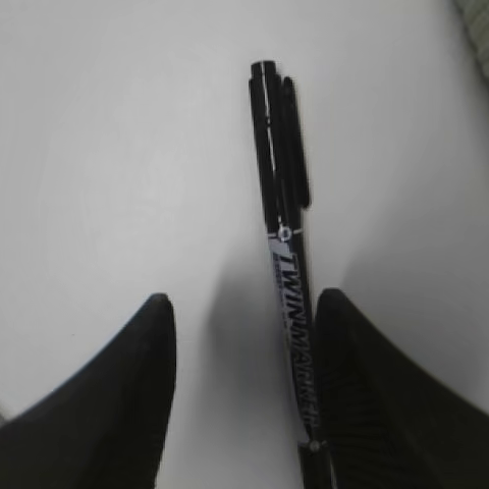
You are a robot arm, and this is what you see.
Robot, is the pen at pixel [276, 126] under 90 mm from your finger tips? Yes.
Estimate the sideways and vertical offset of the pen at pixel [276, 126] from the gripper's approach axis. Right: 10 mm / up: 40 mm.
